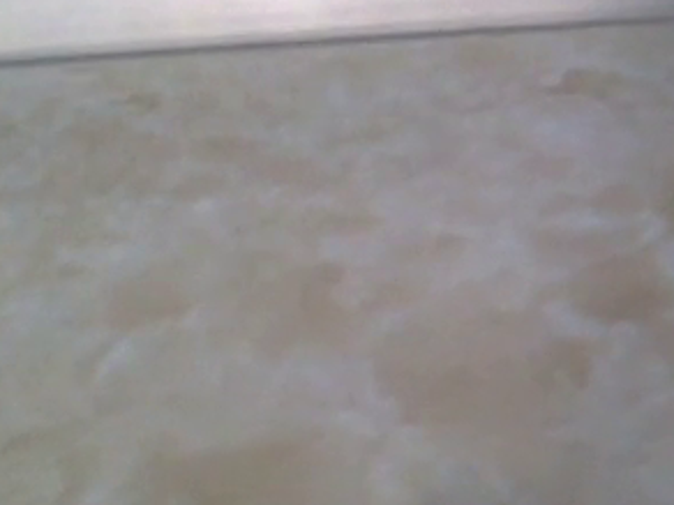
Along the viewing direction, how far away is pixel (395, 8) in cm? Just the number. 48.0
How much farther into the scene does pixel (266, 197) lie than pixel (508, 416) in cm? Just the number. 10.4
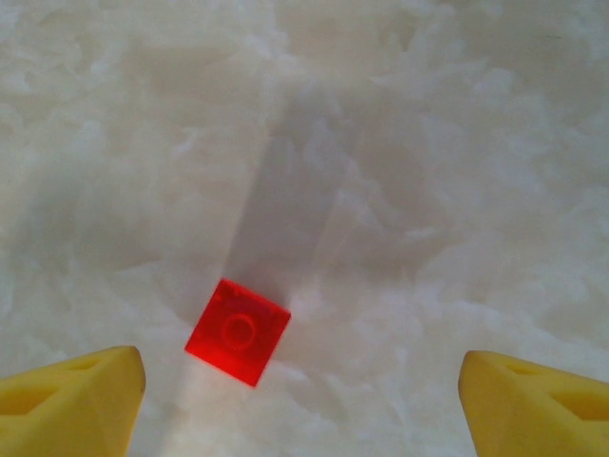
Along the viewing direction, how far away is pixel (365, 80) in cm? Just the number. 18.4
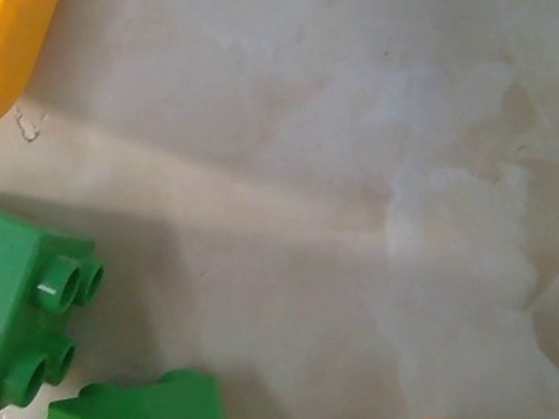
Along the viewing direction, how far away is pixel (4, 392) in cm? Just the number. 8.0
